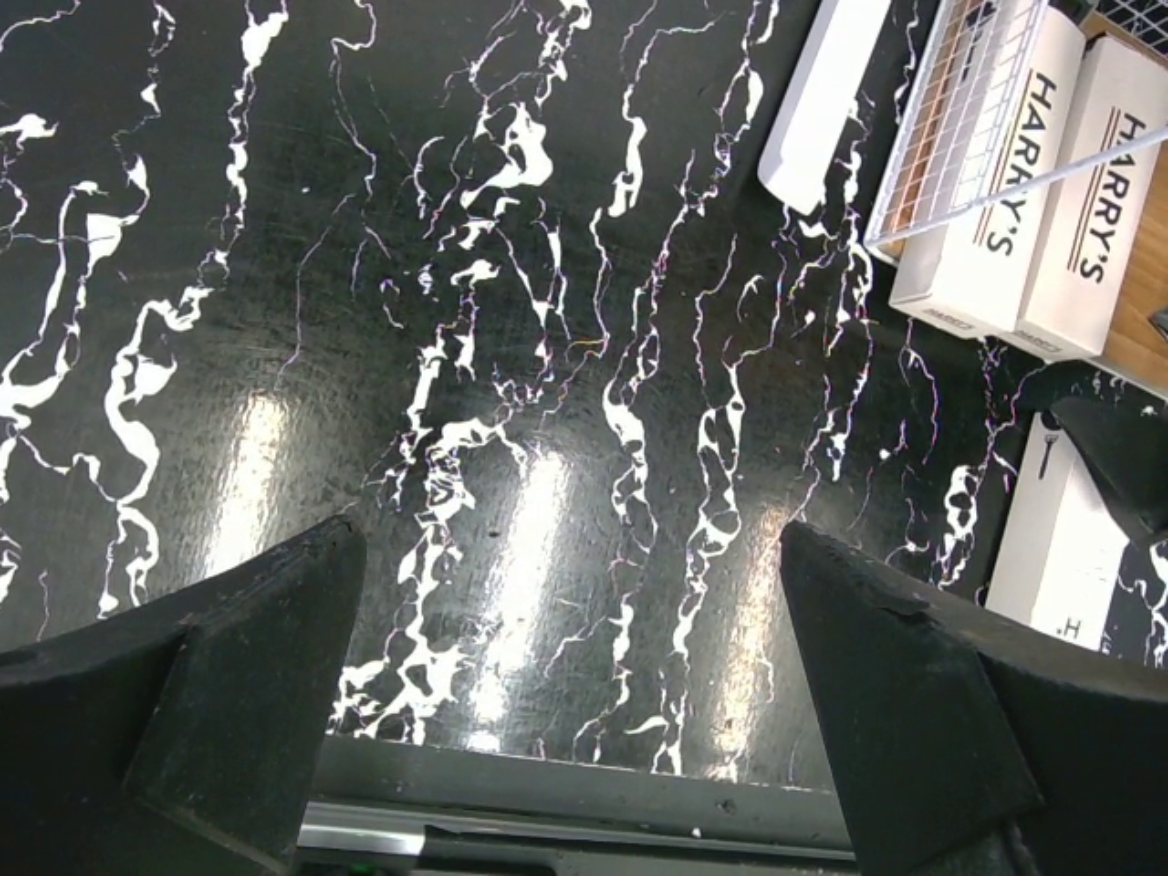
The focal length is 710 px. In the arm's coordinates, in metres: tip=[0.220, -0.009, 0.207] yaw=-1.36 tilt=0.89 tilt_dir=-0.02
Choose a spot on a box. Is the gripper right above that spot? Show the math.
Box: at (1121, 95)
Going straight down, the gripper lands at: (466, 480)
Gap right in the picture ≈ 0.342 m
Gap up in the picture ≈ 0.212 m
Picture right, in the arm's axes = (cos(yaw), sin(yaw)) = (cos(-1.36), sin(-1.36)) = (0.209, -0.978)
Picture up, in the arm's axes = (-sin(yaw), cos(yaw)) = (0.978, 0.209)
Move = gap right × picture right + gap up × picture up = 0.342 × (0.209, -0.978) + 0.212 × (0.978, 0.209) = (0.279, -0.290) m
Goal = tip + move = (0.220, -0.009) + (0.279, -0.290) = (0.499, -0.299) m
Length of the move = √(0.279² + (-0.290)²) = 0.402 m
Lined up (within 0.02 m)? 0.402 ≥ 0.02, so no
